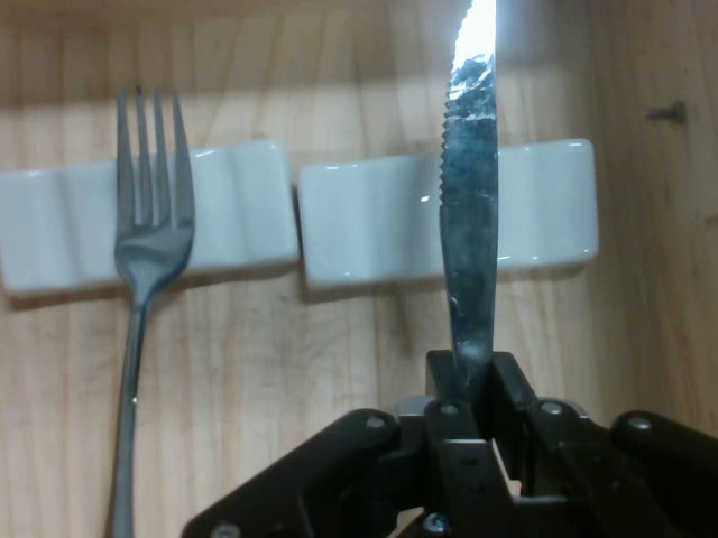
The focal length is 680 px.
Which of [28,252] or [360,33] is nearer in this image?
[28,252]

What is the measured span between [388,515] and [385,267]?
12.2 cm

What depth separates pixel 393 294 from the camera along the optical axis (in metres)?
0.259

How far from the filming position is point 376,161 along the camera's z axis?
0.245m

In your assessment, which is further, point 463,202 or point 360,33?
point 360,33

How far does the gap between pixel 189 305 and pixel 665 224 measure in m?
0.176

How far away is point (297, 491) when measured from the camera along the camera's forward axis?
11.0 cm

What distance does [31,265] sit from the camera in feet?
0.798

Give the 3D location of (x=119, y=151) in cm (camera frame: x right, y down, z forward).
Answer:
(-8.5, -4.1, 24.1)

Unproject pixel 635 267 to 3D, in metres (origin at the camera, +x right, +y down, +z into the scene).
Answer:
(0.104, 0.000, 0.258)

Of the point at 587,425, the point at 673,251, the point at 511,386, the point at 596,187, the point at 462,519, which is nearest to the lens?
the point at 462,519

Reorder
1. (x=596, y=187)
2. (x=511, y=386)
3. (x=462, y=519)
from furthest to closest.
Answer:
(x=596, y=187), (x=511, y=386), (x=462, y=519)

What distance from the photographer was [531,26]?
0.898 feet

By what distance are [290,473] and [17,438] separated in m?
0.180

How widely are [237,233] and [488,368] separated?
11.3cm

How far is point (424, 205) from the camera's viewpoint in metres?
0.244

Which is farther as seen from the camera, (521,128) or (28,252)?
(521,128)

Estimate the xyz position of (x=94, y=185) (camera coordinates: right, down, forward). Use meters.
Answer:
(-0.094, -0.030, 0.243)

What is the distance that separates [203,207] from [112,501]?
4.40 inches

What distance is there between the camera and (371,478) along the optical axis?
0.128 metres

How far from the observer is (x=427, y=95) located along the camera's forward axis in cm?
27.0

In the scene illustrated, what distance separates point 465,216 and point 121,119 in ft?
0.463

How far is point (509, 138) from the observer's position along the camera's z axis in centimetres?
26.8
